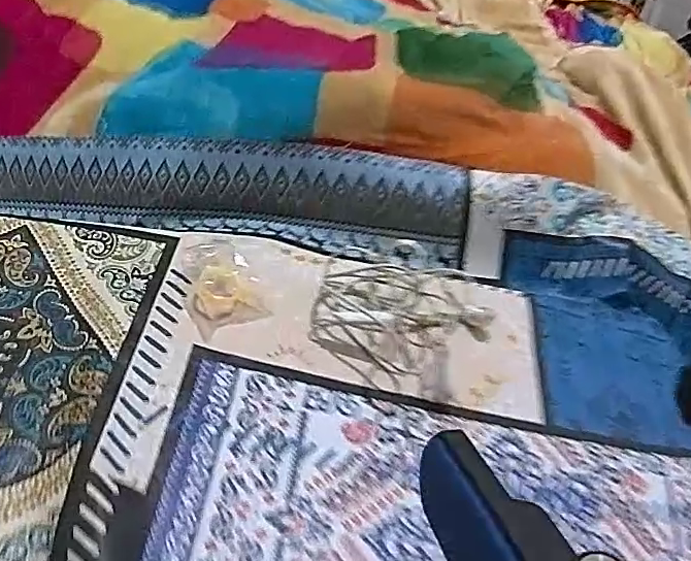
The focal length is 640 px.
- Of the surface at (77, 160) and the surface at (346, 477), is the latter farther from the camera? (yes/no)
- No
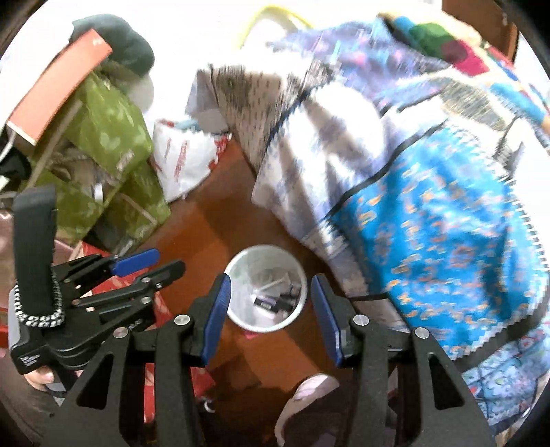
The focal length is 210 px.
- Of the surface at (106, 322) and the surface at (218, 214), is the latter farther from the camera? (yes/no)
- Yes
